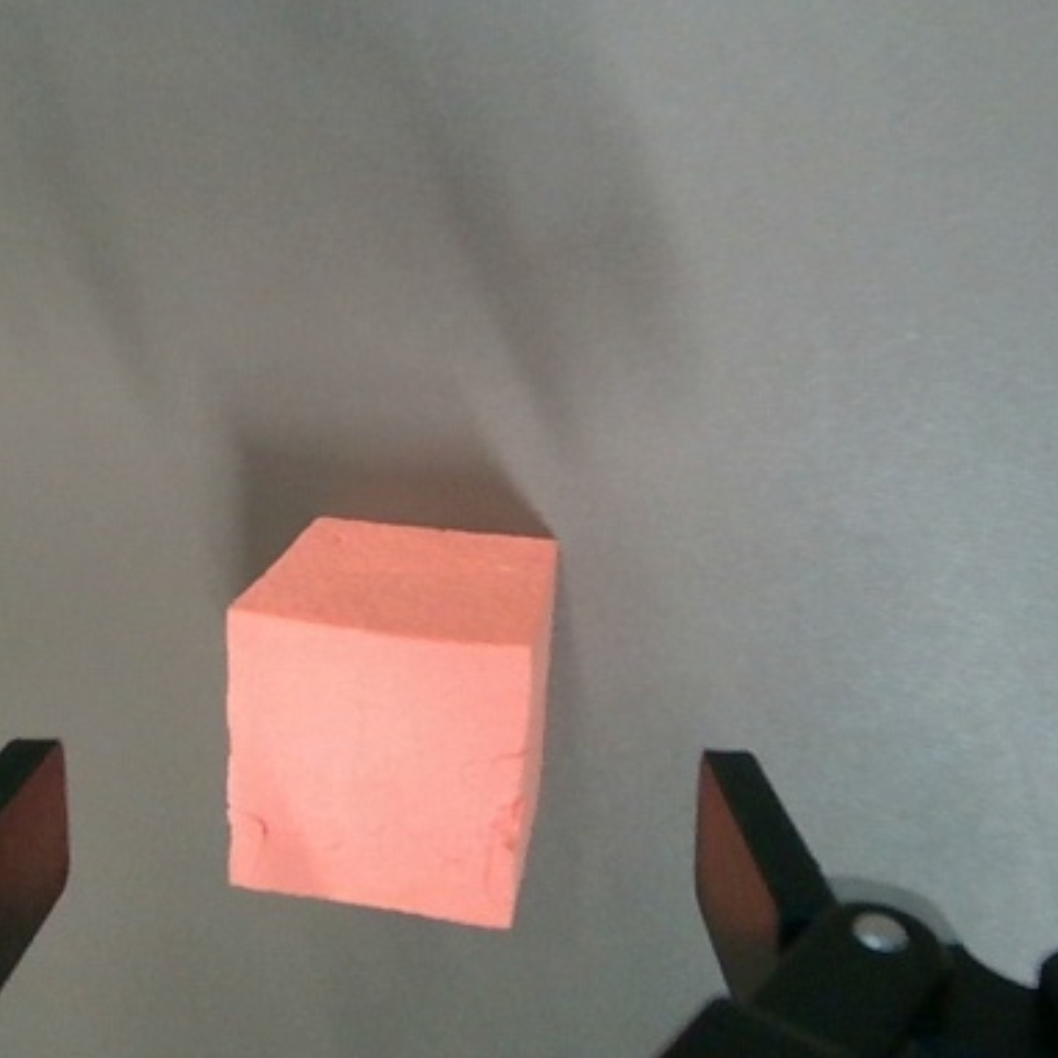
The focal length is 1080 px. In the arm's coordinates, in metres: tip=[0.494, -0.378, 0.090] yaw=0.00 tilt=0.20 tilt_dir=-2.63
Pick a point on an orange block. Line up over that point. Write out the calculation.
Orange block: pixel (391, 749)
Going straight down, the gripper lands at: (430, 704)
Gap right in the picture ~ -0.008 m
Gap up in the picture ~ -0.009 m
Picture right, in the arm's axes = (cos(yaw), sin(yaw)) = (cos(0.00), sin(0.00)) = (1.000, 0.000)
Picture up, in the arm's axes = (-sin(yaw), cos(yaw)) = (0.000, 1.000)
Move = gap right * picture right + gap up * picture up = -0.008 * (1.000, 0.000) + (-0.009) * (0.000, 1.000) = (-0.008, -0.009) m
Goal = tip + move = (0.494, -0.378) + (-0.008, -0.009) = (0.486, -0.387) m
Length of the move = sqrt((-0.008)**2 + (-0.009)**2) = 0.012 m
Already lined up (within 0.02 m)? 0.012 < 0.02, so yes
